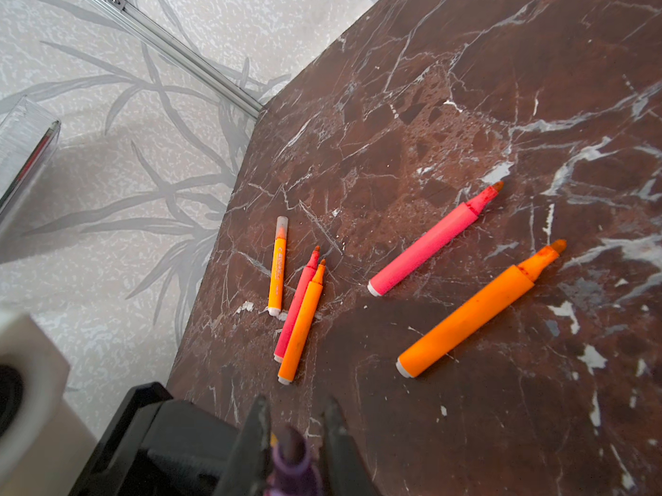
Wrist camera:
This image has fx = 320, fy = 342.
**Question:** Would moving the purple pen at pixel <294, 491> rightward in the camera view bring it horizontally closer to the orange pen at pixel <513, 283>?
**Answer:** yes

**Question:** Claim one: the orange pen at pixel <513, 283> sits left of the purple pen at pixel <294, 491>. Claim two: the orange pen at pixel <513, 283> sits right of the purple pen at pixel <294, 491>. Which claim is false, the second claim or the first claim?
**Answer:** the first claim

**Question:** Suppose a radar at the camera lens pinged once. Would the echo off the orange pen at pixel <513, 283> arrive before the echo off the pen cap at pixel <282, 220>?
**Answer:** yes

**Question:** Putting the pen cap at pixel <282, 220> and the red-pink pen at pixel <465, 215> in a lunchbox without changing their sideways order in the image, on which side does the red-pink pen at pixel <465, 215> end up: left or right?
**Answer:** right

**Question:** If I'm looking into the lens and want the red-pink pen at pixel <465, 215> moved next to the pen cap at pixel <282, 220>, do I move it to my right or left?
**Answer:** right

